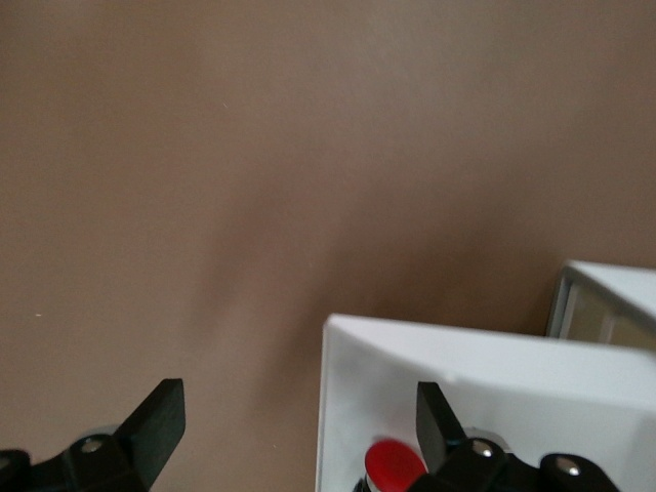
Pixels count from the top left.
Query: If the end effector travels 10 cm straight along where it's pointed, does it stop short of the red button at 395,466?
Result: No
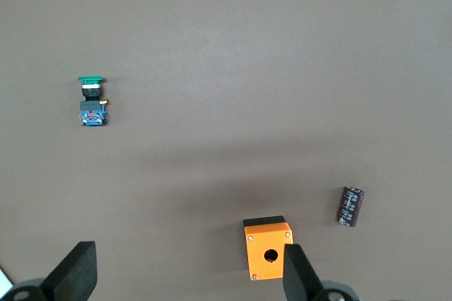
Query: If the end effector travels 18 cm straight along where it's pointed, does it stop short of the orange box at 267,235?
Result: Yes
